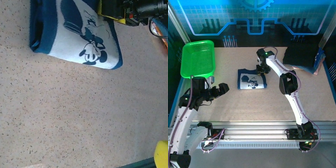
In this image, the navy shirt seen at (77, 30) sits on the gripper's right.
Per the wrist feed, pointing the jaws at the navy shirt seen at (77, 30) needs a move up.
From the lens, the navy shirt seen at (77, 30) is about 302 millimeters away.
